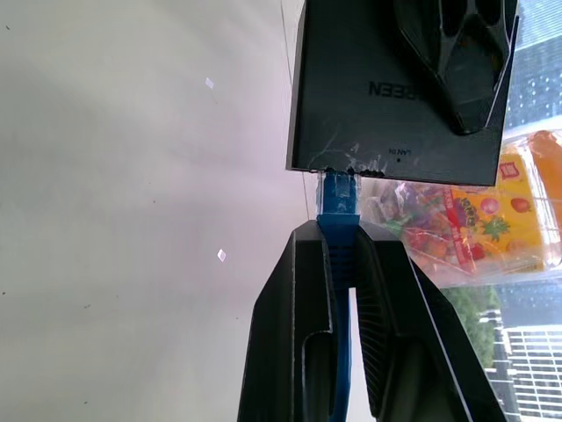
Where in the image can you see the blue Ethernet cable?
(337, 212)

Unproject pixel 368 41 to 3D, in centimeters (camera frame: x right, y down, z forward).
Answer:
(2.1, -3.8, 7.7)

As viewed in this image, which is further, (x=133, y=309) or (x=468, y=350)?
(x=133, y=309)

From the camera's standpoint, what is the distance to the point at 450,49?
0.072m

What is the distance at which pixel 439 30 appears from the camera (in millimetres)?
71

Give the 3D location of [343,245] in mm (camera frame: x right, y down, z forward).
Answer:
(17, 9, 85)

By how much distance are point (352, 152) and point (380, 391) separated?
0.050 metres

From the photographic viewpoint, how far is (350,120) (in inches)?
3.16

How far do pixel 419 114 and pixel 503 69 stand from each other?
1.9cm

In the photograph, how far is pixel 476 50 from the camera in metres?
0.073

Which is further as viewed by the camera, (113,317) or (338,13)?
(113,317)

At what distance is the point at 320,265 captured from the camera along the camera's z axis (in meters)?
0.070

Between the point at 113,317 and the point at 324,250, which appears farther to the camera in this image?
the point at 113,317

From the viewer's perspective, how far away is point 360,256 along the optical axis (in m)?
0.080

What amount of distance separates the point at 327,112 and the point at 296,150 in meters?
0.011

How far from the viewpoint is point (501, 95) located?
80mm

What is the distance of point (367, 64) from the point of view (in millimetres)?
79
